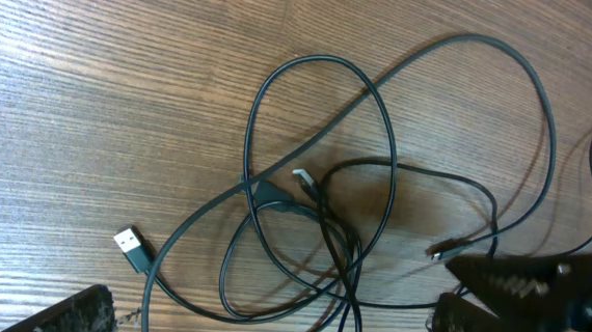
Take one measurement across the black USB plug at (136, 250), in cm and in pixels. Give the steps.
Real size ≈ 3.0 cm
Edge pixels: (123, 230), (148, 269)
Size in pixels = √((148 − 123)² + (269 − 230)²) = 46 px
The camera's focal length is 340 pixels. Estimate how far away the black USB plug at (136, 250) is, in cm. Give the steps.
Distance from the camera = focal length × real size ÷ size in pixels = 340 × 3.0 ÷ 46 = 22.2 cm
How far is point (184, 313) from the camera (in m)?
0.241
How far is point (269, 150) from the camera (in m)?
0.224
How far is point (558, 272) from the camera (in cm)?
18.5
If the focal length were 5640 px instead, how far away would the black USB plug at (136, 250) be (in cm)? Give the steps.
Distance from the camera = focal length × real size ÷ size in pixels = 5640 × 3.0 ÷ 46 = 367.8 cm
